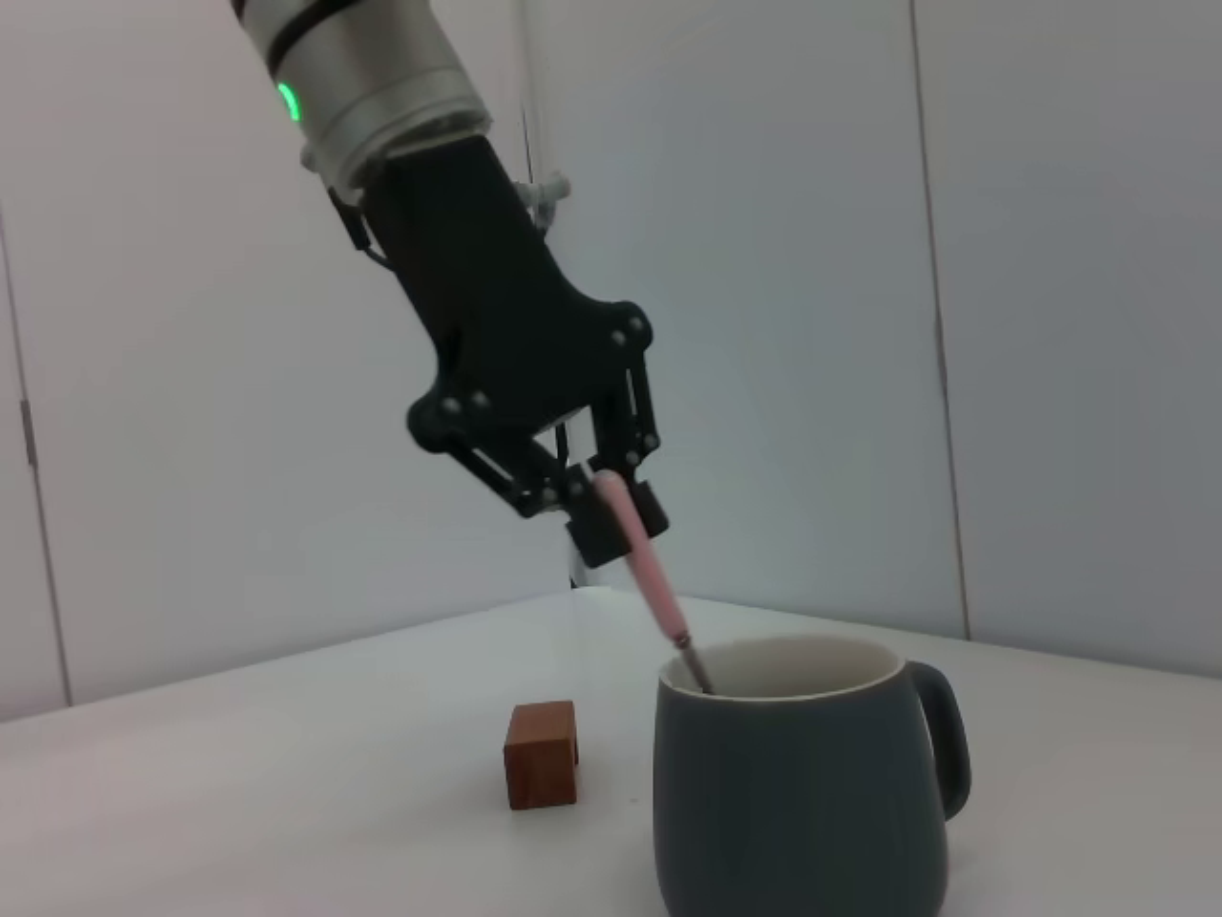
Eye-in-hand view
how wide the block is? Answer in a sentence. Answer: The estimated width of the block is 1.3 in.
